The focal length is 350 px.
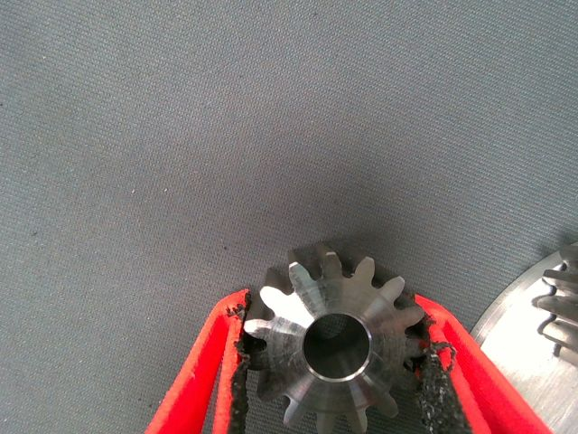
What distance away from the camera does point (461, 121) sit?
0.100 metres

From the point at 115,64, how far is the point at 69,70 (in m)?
0.012

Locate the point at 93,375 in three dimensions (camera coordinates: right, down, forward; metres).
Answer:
(-0.057, 0.044, 0.099)

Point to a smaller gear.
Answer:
(334, 348)

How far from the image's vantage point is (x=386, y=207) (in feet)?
0.329

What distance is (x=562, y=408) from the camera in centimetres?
10.1

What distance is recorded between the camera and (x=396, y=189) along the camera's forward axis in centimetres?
10.0

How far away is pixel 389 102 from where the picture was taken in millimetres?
99

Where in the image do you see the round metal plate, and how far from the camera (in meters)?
(527, 348), 0.098 meters

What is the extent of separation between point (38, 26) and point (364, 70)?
89 mm

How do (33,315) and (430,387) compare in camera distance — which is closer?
(430,387)

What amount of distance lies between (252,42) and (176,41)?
0.068 ft

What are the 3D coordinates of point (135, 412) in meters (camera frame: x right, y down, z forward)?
(-0.046, 0.055, 0.100)

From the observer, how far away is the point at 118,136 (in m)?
0.096

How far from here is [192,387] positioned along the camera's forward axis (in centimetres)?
6.7

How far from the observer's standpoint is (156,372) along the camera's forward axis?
0.100m
